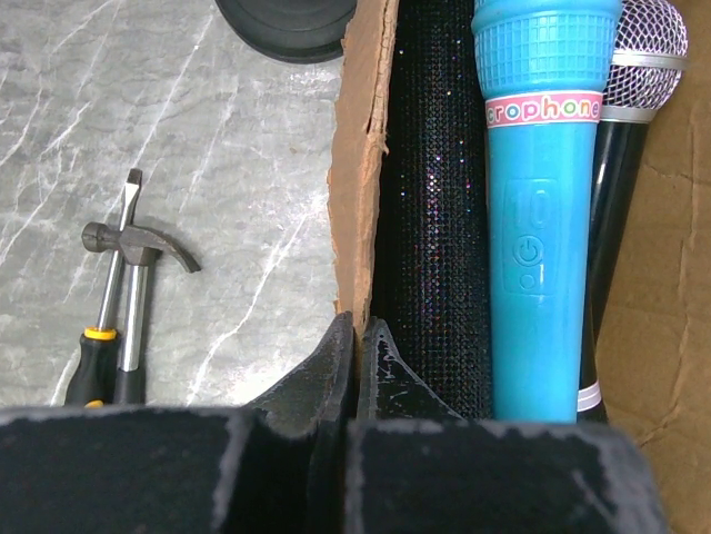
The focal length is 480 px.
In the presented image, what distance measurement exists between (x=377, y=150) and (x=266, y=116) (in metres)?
0.18

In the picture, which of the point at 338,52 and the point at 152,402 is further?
the point at 152,402

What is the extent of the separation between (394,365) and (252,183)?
22.0 cm

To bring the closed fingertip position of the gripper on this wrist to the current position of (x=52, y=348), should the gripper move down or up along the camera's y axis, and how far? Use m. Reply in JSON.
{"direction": "down", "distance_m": 0.033}

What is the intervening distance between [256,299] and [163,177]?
0.09 m

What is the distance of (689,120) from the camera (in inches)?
7.55

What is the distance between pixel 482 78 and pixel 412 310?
0.08m

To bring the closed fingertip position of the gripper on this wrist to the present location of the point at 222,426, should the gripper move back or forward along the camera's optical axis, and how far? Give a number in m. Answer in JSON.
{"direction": "back", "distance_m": 0.115}

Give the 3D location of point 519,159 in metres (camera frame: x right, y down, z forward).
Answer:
(0.053, -0.035, 0.152)

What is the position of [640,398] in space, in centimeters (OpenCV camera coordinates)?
(13.0, 6.0, 21.0)

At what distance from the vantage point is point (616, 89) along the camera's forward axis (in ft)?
0.57

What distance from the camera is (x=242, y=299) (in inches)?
11.86

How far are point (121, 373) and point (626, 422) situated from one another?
0.28 meters

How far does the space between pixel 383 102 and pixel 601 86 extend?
2.80 inches

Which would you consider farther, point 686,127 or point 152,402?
point 152,402

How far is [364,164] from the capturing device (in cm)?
13.6

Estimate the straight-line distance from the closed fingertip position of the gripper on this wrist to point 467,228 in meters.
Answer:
0.05

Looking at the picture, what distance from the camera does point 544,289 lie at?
15.6cm

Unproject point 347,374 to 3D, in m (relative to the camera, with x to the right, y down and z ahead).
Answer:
(-0.001, 0.021, 0.095)

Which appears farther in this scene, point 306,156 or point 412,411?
point 306,156

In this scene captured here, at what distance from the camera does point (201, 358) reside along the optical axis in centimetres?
30.6

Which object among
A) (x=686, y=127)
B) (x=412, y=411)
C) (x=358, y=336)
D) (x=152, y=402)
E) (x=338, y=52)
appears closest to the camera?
(x=412, y=411)

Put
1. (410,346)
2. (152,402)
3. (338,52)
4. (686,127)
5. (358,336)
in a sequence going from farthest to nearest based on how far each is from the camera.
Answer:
(152,402)
(338,52)
(686,127)
(410,346)
(358,336)

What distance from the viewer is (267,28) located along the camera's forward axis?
0.28 meters

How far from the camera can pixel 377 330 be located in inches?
4.90

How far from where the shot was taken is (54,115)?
0.30m

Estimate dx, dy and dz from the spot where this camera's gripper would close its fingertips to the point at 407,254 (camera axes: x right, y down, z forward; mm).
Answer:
(15, -23, 18)
